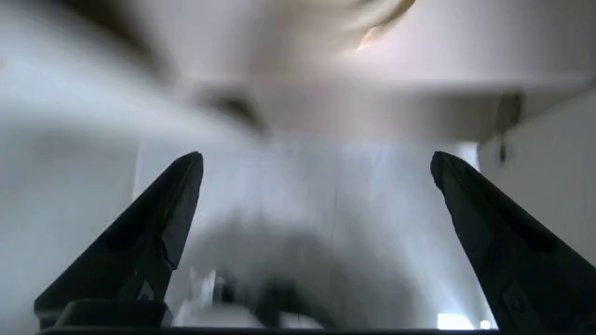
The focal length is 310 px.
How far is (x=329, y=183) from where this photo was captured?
69.9cm

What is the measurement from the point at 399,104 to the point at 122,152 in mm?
692

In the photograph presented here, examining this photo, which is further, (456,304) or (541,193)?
(456,304)

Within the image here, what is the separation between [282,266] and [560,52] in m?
0.624

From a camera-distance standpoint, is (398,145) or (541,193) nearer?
(541,193)

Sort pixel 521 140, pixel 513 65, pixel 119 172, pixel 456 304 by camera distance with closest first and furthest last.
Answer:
pixel 513 65 → pixel 521 140 → pixel 456 304 → pixel 119 172

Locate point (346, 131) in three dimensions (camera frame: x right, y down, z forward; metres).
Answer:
(0.092, -0.064, 0.569)

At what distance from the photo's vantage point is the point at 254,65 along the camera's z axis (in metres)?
0.316

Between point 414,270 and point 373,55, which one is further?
point 414,270

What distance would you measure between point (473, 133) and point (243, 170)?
0.504 metres

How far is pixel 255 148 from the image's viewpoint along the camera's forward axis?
76.6 centimetres

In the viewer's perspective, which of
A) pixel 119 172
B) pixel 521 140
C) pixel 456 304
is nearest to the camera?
pixel 521 140

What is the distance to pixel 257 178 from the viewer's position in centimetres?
75.1

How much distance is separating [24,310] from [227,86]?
2.176 feet

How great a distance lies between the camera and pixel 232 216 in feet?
2.499

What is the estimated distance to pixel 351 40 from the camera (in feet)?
0.958

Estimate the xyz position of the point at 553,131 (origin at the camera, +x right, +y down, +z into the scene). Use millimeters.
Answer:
(237, -31, 280)

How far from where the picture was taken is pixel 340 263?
2.220 ft

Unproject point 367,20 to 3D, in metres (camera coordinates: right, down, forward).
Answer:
(0.066, -0.139, 0.289)

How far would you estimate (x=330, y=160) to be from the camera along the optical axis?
0.703 meters

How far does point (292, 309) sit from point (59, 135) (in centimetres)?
63.1

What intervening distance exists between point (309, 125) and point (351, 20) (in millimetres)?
303

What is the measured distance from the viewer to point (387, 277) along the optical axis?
646 millimetres
